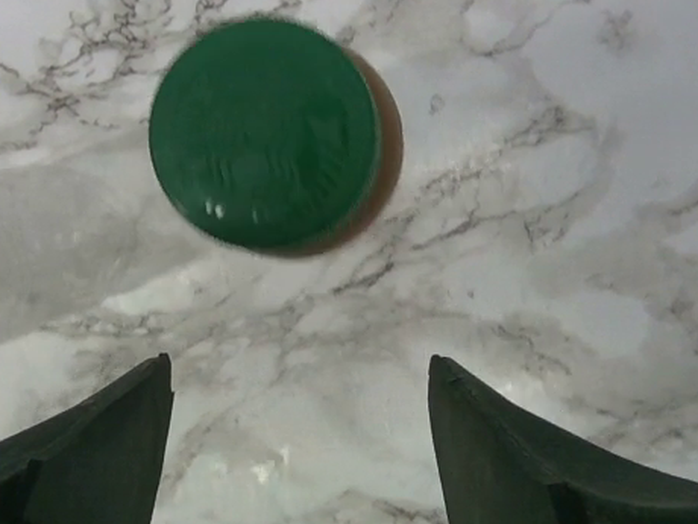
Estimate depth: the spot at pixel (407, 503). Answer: ~28.7 cm
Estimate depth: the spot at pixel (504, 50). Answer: ~26.0 cm
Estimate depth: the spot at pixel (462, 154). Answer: ~26.6 cm
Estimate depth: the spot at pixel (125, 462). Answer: ~11.1 cm
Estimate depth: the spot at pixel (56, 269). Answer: ~27.8 cm
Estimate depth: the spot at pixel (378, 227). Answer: ~27.1 cm
